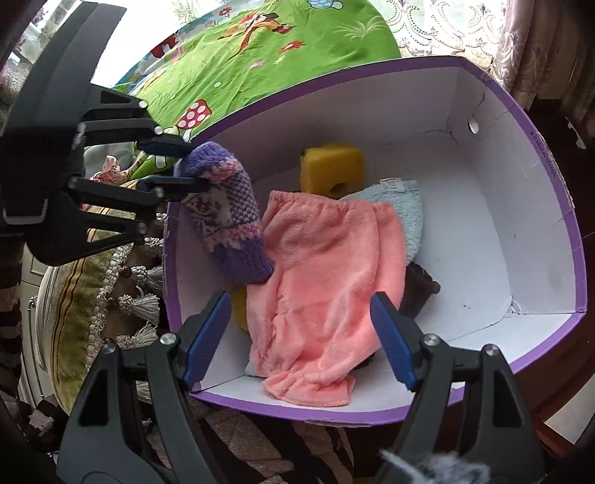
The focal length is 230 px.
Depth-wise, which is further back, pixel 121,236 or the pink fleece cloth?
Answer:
the pink fleece cloth
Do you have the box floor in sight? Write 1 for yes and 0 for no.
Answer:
1
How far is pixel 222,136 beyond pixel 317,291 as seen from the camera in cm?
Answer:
4 cm
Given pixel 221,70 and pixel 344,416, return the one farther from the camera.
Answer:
pixel 221,70
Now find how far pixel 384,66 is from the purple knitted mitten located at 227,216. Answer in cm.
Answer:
19 cm
